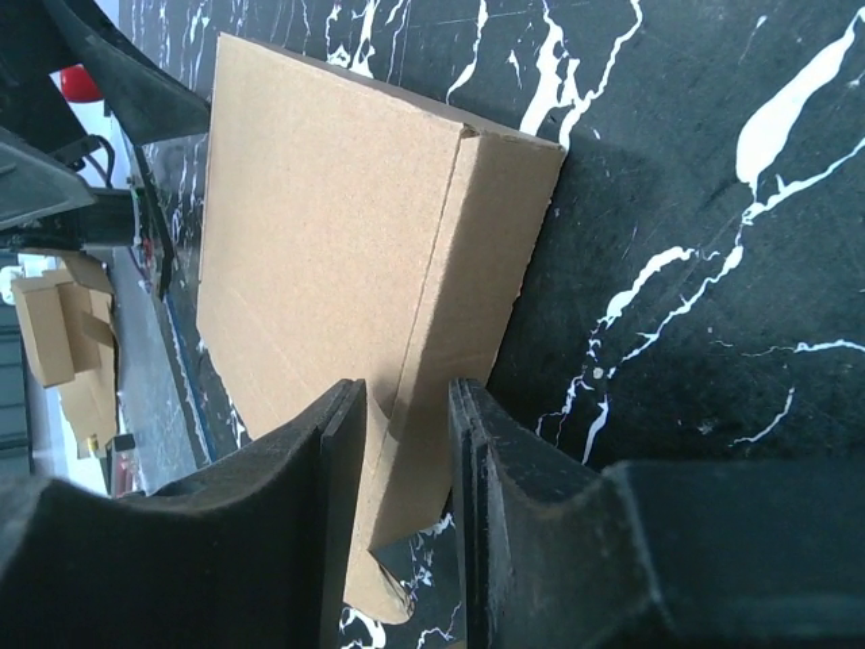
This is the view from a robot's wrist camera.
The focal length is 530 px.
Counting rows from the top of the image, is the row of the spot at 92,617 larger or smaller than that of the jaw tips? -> Larger.
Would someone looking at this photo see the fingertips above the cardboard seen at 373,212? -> No.
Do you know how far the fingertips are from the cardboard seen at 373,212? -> Approximately 5.0 centimetres.
